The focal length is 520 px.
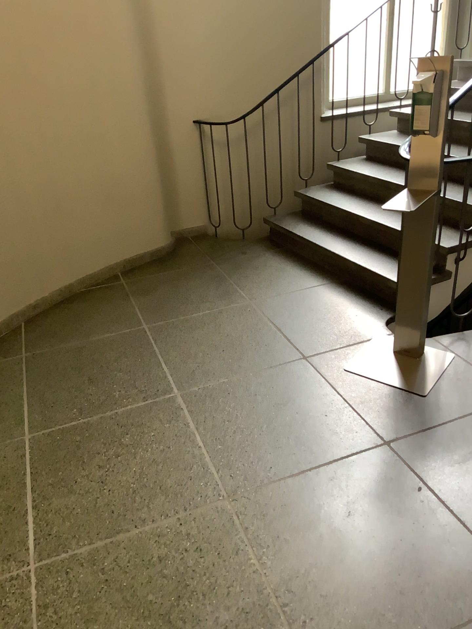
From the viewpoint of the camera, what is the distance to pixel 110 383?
8.46ft

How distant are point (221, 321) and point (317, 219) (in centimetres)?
158

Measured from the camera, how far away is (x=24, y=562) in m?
1.71

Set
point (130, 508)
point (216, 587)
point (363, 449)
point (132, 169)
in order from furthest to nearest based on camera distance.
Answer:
point (132, 169) > point (363, 449) > point (130, 508) > point (216, 587)

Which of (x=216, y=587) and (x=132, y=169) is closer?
(x=216, y=587)

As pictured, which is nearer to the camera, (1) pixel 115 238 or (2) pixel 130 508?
(2) pixel 130 508

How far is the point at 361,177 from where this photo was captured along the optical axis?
4027 millimetres

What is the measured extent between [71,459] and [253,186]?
289 centimetres

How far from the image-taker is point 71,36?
312 centimetres

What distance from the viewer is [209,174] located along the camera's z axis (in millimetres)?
4301

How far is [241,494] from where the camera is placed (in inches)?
74.6

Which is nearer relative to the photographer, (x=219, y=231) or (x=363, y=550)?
(x=363, y=550)

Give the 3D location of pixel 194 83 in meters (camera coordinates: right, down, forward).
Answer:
(-0.31, -1.70, 3.96)

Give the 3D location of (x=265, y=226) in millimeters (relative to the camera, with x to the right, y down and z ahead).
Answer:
(262, -700, 4477)

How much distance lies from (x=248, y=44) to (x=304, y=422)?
309cm

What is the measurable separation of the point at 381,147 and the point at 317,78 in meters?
0.83

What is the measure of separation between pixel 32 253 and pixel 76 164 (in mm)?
646

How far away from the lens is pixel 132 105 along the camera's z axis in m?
3.57

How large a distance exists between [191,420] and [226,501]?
495mm

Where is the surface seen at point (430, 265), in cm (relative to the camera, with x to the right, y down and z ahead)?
(95, -21, 253)

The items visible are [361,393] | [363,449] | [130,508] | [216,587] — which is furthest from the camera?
[361,393]

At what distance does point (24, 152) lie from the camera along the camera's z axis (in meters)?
3.05

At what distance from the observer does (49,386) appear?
2590mm
